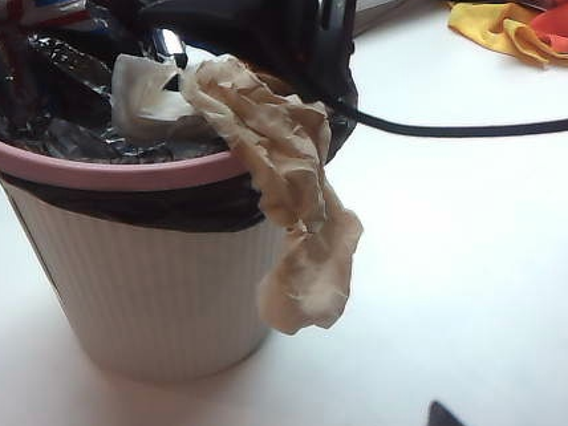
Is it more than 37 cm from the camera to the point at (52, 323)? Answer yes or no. Yes.
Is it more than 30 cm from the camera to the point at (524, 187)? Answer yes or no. Yes.
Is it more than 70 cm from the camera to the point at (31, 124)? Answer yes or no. No.
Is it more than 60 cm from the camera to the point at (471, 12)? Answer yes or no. Yes.
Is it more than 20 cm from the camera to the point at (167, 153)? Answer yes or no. Yes.
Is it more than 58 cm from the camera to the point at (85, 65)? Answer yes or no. No.
